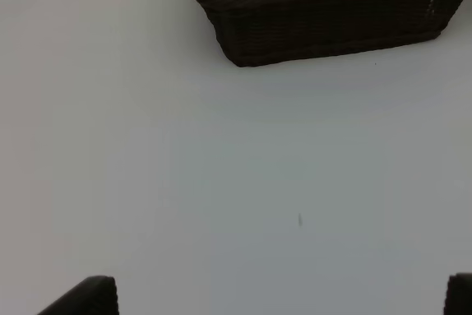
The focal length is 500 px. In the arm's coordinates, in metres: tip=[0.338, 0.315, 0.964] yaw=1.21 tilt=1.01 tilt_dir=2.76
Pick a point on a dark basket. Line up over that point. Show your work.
Dark basket: pixel (329, 19)
Spot straight below the gripper: below the image
Offset right in the image ≈ 0.065 m
Offset up in the image ≈ 0.354 m
Image right, in the arm's axes = (cos(yaw), sin(yaw)) = (cos(1.21), sin(1.21)) = (0.353, 0.936)
Image up, in the arm's axes = (-sin(yaw), cos(yaw)) = (-0.936, 0.353)
Move = offset right × image right + offset up × image up = 0.065 × (0.353, 0.936) + 0.354 × (-0.936, 0.353) = (-0.308, 0.186) m
New position = tip + move = (0.338, 0.315) + (-0.308, 0.186) = (0.030, 0.501) m
Length of the move = √((-0.308)² + 0.186²) = 0.360 m
Lined up to begin with (within 0.02 m)? 0.360 ≥ 0.02, so no
